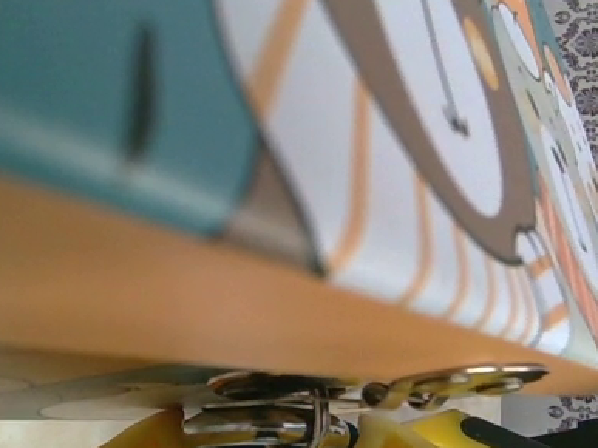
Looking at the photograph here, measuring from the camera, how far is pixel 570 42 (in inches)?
25.43

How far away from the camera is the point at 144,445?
8.1 centimetres

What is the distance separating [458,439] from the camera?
0.440 ft

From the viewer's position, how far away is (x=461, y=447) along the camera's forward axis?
0.437ft

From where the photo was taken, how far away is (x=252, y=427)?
7.7 centimetres

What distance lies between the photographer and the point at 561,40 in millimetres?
651

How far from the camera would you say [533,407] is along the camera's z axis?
649 millimetres

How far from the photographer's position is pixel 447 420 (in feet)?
0.45

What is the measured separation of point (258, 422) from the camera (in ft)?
0.25
